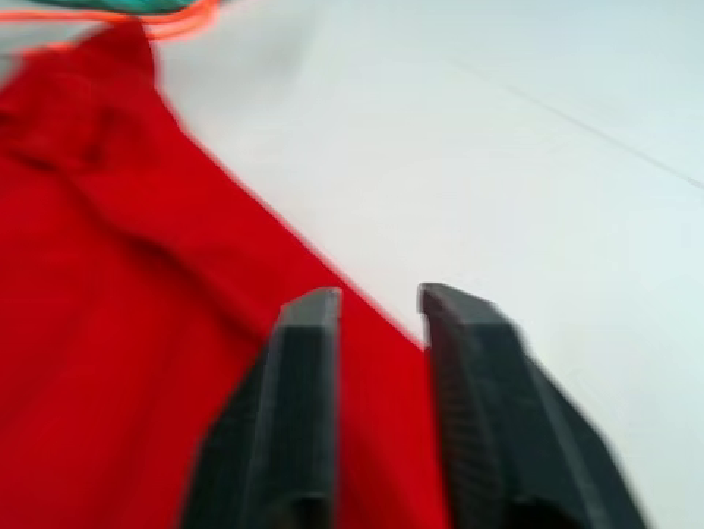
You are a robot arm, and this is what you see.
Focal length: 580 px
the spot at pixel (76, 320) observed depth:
8 inches.
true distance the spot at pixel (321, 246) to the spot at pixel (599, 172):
5 inches.
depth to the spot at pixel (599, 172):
11 inches.
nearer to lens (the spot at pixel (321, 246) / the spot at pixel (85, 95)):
The spot at pixel (321, 246).
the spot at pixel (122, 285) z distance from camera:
9 inches.
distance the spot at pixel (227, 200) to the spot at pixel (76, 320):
3 inches.
